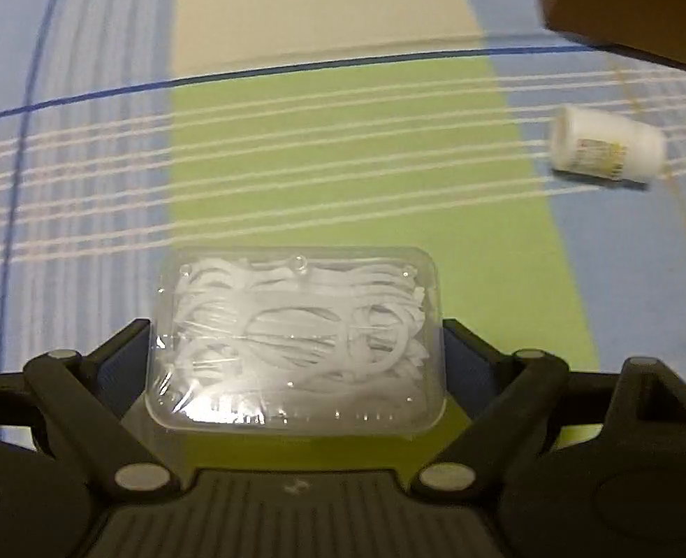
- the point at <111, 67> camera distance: 8.1 in
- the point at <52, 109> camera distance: 7.8 in
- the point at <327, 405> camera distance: 5.1 in
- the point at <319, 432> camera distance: 5.1 in
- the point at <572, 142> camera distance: 7.1 in
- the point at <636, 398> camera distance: 3.1 in
